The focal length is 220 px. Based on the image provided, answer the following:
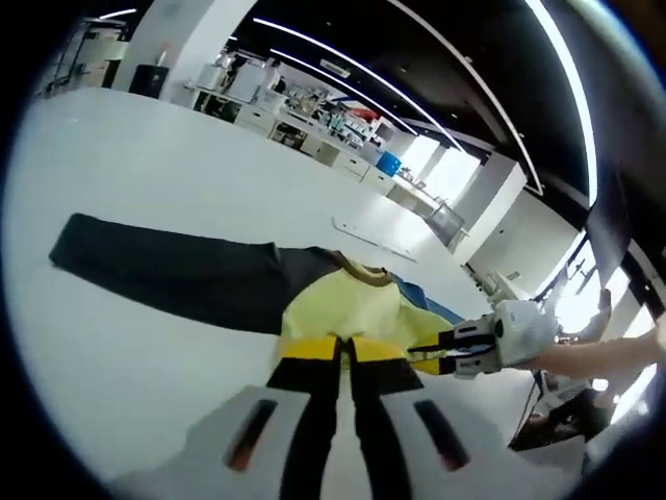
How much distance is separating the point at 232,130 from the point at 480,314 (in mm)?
1173

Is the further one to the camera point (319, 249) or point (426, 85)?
point (426, 85)

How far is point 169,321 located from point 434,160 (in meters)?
6.694

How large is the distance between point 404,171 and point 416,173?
91.4cm

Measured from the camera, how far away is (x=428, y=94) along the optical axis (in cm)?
357.6

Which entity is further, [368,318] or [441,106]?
[441,106]

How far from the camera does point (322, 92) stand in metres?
5.067

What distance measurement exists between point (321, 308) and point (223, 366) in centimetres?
15.1

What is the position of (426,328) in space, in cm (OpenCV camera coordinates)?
(14.1, 14.0, 32.9)

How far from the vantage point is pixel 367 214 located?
735 mm

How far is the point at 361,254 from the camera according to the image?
1.566ft

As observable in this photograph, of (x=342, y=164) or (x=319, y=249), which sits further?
(x=342, y=164)

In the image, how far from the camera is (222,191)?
0.374 meters

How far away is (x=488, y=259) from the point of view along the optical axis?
4.252 metres

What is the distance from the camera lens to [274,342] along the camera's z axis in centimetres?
20.6

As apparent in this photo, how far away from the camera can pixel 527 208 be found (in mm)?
3680

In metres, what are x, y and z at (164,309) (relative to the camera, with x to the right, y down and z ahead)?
(-0.172, 0.064, 0.154)
